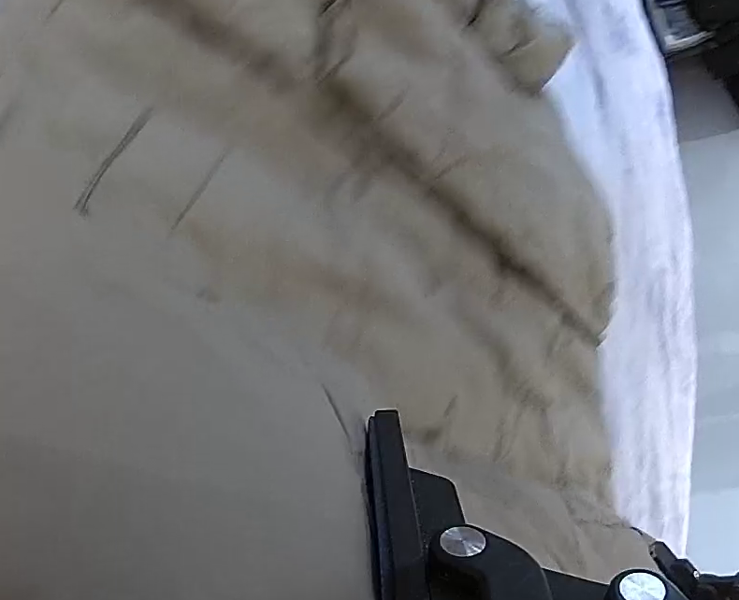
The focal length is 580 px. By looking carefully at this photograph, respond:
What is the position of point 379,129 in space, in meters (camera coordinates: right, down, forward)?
(0.006, -0.098, 0.325)

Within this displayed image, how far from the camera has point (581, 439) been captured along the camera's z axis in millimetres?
450

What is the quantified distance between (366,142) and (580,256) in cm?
24.6

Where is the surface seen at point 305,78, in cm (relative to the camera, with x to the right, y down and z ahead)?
(-3.3, -11.7, 29.0)

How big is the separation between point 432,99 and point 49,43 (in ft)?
0.760

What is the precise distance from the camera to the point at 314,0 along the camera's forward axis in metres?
0.299

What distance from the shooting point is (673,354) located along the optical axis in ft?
2.567

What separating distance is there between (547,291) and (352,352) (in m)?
0.216

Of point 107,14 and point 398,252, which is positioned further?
point 398,252

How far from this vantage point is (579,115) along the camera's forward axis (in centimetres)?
67.8

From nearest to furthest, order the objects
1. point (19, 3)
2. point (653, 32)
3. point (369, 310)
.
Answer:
point (19, 3) < point (369, 310) < point (653, 32)

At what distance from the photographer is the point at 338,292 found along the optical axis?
0.905 ft

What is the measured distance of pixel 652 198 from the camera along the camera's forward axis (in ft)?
2.838

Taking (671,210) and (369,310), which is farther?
(671,210)

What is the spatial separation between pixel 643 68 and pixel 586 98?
1.509 ft

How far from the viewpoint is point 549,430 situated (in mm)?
405

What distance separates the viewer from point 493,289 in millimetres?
390

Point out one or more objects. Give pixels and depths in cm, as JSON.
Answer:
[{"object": "large beige padded coat", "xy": [174, 221], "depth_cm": 22.1}]
